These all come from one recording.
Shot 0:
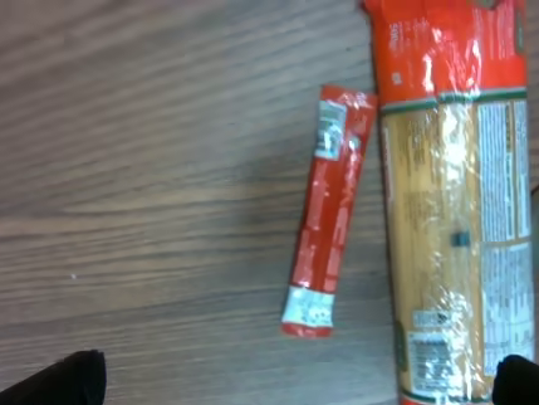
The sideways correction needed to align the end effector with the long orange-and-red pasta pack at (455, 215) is 84 millimetres right.
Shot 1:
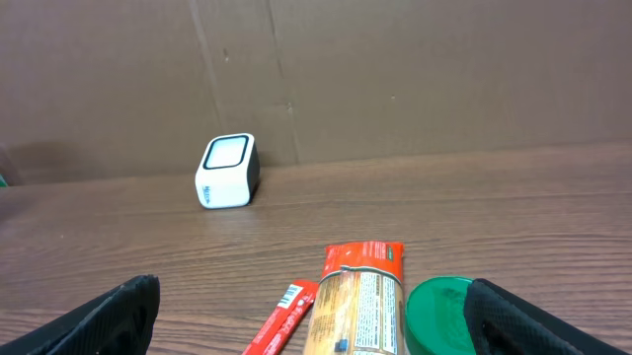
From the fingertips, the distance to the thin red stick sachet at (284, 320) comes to 227 millimetres.
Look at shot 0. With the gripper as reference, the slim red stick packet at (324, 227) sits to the right.
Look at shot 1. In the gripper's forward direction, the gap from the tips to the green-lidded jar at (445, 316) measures 68 millimetres.
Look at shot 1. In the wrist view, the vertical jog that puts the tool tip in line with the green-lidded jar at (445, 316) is 85 millimetres down.
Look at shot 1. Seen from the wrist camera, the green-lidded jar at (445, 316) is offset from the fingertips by 80 millimetres right.
